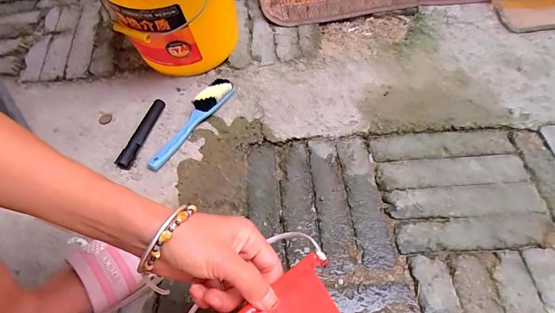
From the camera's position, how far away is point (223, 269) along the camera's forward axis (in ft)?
0.835

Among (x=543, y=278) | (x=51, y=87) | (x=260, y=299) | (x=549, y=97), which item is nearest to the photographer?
(x=260, y=299)

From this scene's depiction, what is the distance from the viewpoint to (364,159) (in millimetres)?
589

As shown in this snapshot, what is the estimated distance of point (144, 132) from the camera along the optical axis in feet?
2.072

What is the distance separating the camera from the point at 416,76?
69.4cm

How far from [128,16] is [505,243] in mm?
711

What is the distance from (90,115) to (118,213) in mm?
500

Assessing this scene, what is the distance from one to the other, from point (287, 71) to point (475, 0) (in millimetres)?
510

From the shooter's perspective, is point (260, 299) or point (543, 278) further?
point (543, 278)

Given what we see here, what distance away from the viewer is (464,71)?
2.262 ft

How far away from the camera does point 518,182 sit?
54.8cm

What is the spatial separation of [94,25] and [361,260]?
0.797m

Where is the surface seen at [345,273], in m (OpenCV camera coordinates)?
(0.096, 0.166, 0.478)

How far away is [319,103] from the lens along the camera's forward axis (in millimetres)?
654

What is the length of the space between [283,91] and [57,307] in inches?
19.78

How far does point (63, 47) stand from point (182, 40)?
13.81 inches

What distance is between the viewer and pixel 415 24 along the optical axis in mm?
782

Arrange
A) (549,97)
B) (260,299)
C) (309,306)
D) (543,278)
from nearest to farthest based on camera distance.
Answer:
(260,299) → (309,306) → (543,278) → (549,97)

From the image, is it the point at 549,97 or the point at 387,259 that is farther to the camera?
the point at 549,97

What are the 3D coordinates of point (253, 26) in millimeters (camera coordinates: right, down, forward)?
(-55, -301, 783)

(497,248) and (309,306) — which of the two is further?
(497,248)

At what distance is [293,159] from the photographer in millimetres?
591

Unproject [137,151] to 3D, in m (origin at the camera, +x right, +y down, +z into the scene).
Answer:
(-0.250, -0.009, 0.605)
